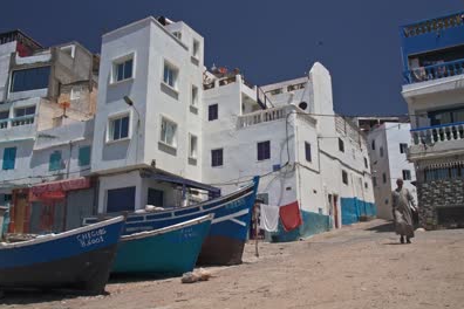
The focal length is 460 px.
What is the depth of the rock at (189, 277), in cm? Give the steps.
Edge pixels: (180, 279), (198, 277)
Real size ≈ 39.1 cm
Apparent size = √((198 − 180)² + (279 − 277)²) = 18 px
Depth = focal length × real size / apparent size = 460 × 39.1 / 18 = 999.2 cm
